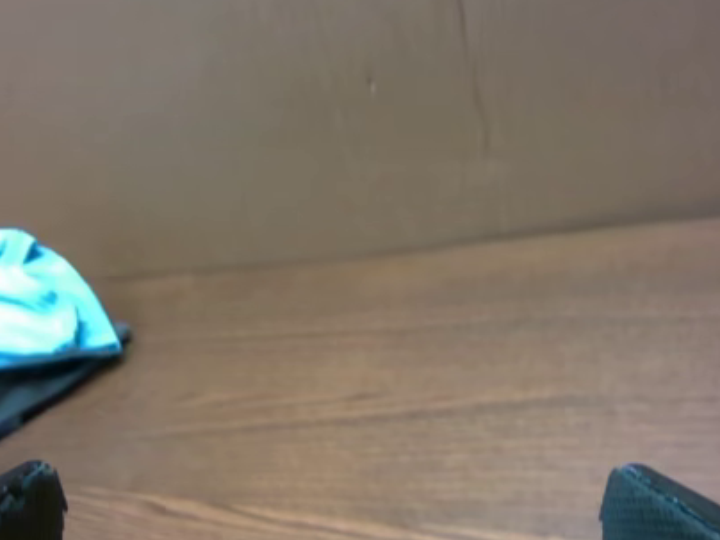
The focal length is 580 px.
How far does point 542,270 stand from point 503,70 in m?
0.195

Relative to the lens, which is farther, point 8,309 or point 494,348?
point 8,309

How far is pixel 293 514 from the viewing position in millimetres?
392

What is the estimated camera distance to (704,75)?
0.516 m

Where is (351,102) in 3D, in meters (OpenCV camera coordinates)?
(-0.009, -0.176, 0.612)

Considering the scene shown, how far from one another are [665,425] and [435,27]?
38.8 cm

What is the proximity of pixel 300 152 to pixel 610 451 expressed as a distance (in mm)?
447

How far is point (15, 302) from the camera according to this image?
1.924 feet

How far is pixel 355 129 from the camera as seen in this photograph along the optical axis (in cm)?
62.8

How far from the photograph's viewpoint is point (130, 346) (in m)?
0.677

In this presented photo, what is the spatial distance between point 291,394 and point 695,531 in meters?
0.457

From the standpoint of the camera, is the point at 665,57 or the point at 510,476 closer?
the point at 510,476

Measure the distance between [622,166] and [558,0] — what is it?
0.564 ft

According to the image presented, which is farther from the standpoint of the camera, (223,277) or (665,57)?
(223,277)

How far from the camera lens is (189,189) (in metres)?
0.737

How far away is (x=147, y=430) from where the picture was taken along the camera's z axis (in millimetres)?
520

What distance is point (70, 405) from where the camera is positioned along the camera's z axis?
1.948 feet

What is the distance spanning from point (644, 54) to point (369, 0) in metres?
0.249

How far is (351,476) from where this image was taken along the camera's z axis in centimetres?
40.9

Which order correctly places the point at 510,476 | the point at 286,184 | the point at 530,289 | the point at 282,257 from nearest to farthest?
the point at 510,476 < the point at 530,289 < the point at 286,184 < the point at 282,257

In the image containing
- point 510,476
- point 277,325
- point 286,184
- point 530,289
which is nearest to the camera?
point 510,476

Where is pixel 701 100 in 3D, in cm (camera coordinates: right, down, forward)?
(30.3, -15.0, 52.8)

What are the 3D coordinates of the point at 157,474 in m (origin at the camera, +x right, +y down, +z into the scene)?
(-0.166, 0.168, 0.462)
